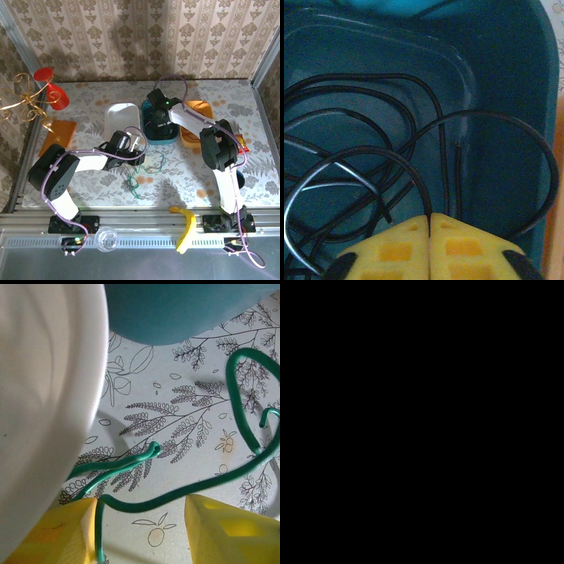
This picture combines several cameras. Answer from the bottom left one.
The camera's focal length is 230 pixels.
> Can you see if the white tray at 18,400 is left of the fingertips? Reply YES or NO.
YES
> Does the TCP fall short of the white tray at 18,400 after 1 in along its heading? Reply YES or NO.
NO
